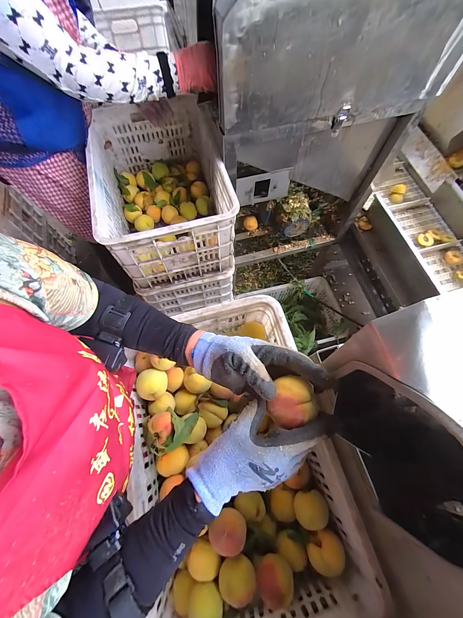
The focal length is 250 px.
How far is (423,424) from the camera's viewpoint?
1.050ft

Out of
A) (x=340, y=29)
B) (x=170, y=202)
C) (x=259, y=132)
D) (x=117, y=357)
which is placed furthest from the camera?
(x=170, y=202)

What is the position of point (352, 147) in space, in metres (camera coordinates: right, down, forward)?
(0.390, -0.522, 0.799)

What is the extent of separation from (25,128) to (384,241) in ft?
4.405

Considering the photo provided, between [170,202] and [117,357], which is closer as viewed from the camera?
[117,357]

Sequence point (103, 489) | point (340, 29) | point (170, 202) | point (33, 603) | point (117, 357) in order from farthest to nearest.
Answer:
point (170, 202) > point (340, 29) > point (117, 357) > point (103, 489) > point (33, 603)

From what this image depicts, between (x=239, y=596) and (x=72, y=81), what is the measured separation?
3.215 feet

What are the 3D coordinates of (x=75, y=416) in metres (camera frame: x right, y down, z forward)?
(-0.142, 0.098, 0.225)

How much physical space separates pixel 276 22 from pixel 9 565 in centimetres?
77.3

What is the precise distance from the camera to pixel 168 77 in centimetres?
54.9

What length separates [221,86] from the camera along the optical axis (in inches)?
20.62

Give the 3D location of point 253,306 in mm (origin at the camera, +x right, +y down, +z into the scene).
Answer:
(48, -6, 536)

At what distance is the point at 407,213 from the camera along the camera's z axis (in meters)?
1.248

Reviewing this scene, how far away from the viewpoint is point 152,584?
0.257 meters

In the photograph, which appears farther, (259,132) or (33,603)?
(259,132)

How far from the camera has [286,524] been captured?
1.606 ft

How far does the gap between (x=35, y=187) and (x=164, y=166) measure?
423mm

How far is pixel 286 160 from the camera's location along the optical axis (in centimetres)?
77.5

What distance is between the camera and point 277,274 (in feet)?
5.465

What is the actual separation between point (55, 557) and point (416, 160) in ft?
5.993

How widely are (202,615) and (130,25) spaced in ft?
5.465

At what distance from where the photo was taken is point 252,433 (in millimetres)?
285

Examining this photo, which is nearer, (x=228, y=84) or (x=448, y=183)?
(x=228, y=84)
